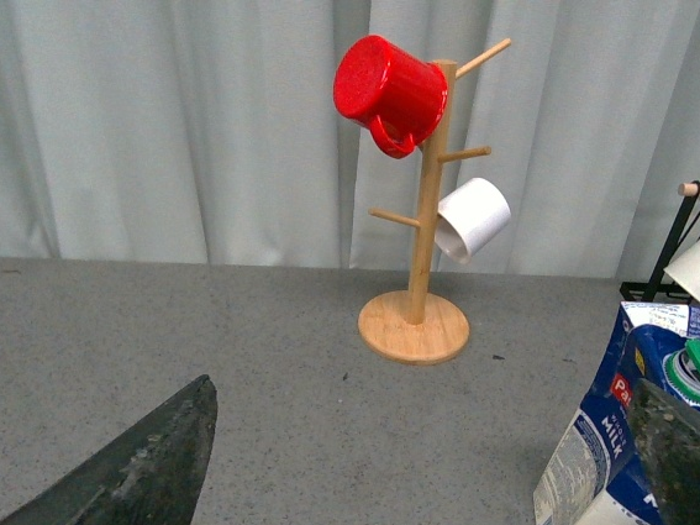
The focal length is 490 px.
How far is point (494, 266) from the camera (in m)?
0.712
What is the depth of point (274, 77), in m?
0.558
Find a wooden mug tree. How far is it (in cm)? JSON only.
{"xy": [412, 326], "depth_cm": 57.6}
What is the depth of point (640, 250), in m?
0.721
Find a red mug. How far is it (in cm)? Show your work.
Pixel: (390, 92)
Opposite edges: (341, 62), (435, 125)
Apparent size = √((435 - 341)² + (125 - 62)²) = 113 px
True size ≈ 9.2 cm
Depth = focal length × true size / apparent size = 490 × 9.2 / 113 = 39.9 cm
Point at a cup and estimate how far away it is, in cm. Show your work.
Pixel: (475, 210)
Opposite edges: (438, 246), (496, 190)
Apparent size = √((496 - 438)² + (246 - 190)²) = 81 px
True size ≈ 9.0 cm
Depth = focal length × true size / apparent size = 490 × 9.0 / 81 = 54.4 cm
